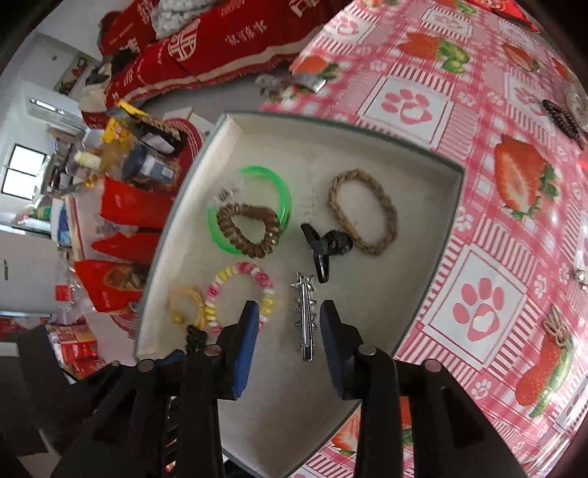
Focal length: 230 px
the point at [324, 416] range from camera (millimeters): 143
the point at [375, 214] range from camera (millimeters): 150
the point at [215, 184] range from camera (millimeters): 213
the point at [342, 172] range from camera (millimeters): 159
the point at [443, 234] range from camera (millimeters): 111
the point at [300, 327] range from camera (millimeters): 159
